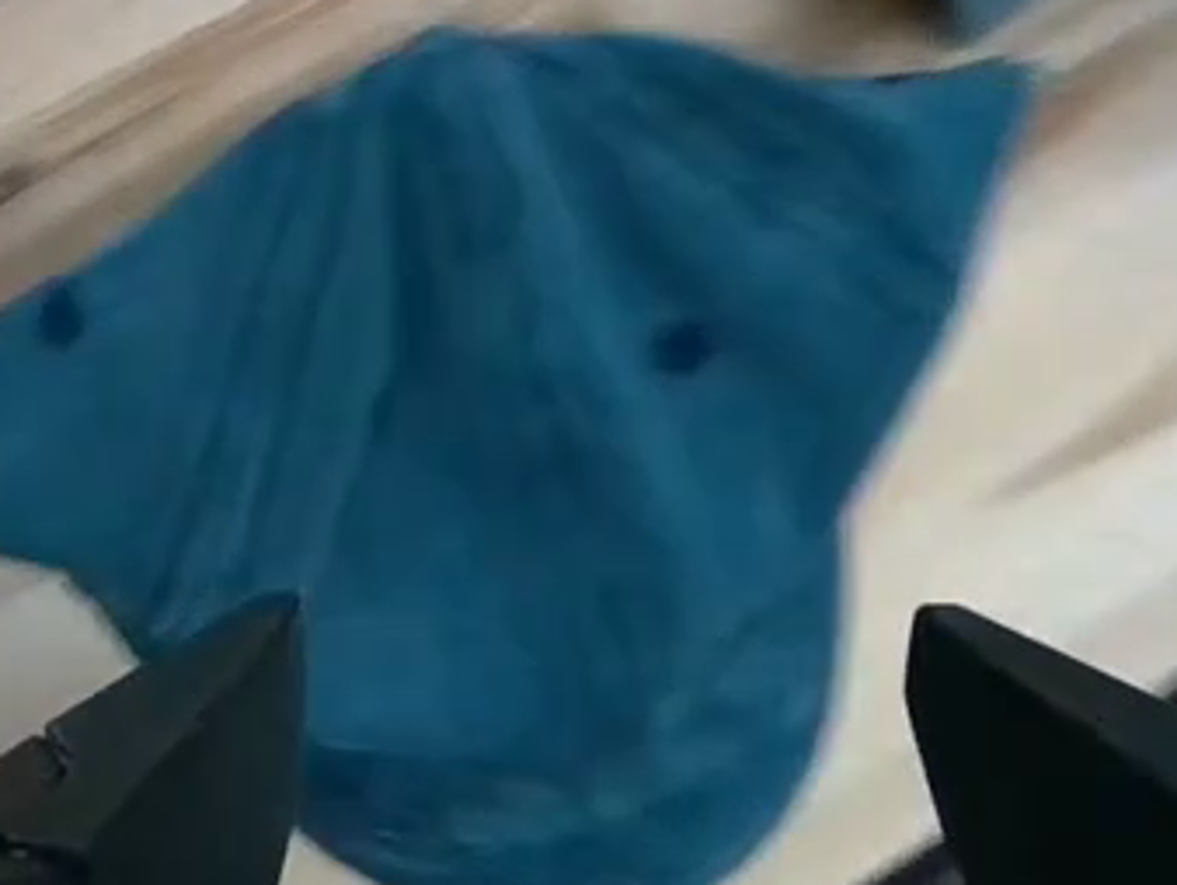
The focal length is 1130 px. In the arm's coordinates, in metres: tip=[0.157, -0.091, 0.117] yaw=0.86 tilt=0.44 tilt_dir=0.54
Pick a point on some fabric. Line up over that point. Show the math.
Fabric: pixel (475, 381)
Where the gripper would land: (353, 314)
Offset right in the image ≈ 0.020 m
Offset up in the image ≈ -0.014 m
Image right, in the arm's axes = (cos(yaw), sin(yaw)) = (cos(0.86), sin(0.86)) = (0.652, 0.758)
Image up, in the arm's axes = (-sin(yaw), cos(yaw)) = (-0.758, 0.652)
Move = offset right · image right + offset up · image up = 0.020 · (0.652, 0.758) + (-0.014) · (-0.758, 0.652) = (0.024, 0.006) m
Goal = tip + move = (0.157, -0.091) + (0.024, 0.006) = (0.181, -0.085) m
Distance to move = √(0.024² + 0.006²) = 0.025 m
Lined up before moving (within 0.02 m)? 0.025 ≥ 0.02, so no
